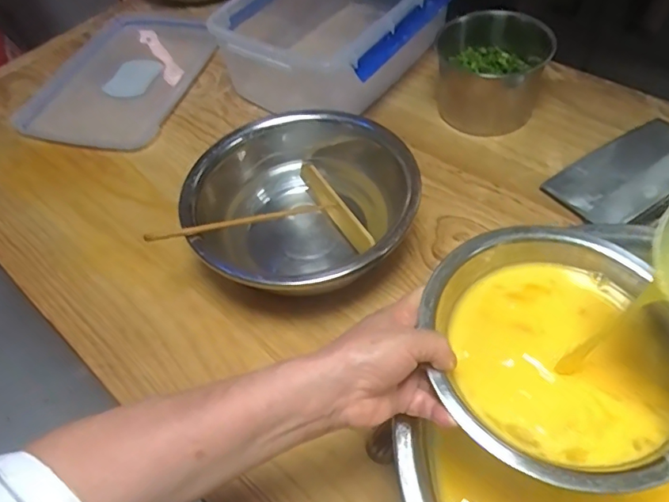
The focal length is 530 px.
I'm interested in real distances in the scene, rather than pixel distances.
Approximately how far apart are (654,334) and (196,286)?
48.2cm

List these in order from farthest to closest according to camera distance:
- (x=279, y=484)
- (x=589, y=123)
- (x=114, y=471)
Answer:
(x=589, y=123) → (x=279, y=484) → (x=114, y=471)

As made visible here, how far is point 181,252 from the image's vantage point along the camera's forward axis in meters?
0.675

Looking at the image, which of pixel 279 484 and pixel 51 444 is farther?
pixel 279 484

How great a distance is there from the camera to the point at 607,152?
727 mm

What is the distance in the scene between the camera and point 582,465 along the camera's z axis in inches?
13.11

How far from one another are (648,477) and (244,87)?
82.4 cm

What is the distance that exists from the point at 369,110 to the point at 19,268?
0.559 m

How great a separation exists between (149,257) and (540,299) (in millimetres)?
501

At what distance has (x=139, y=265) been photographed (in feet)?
2.268

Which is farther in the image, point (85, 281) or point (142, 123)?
point (142, 123)

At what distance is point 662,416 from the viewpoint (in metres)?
0.345

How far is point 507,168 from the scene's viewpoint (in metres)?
0.726

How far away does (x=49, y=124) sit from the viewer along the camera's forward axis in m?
0.959

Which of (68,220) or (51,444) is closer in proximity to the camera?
(51,444)

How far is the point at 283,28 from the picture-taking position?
1002 mm

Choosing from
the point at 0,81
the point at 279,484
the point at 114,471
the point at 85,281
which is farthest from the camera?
the point at 0,81

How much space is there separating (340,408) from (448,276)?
0.138m

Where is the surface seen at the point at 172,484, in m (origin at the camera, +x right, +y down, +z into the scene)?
(-0.097, 0.138, 0.313)

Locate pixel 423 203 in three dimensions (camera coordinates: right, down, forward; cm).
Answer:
(11.7, -6.2, 68.8)

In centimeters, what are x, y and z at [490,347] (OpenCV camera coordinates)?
(11.5, 7.1, 38.9)

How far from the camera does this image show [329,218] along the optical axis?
0.691 meters

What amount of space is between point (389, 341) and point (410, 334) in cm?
1.4
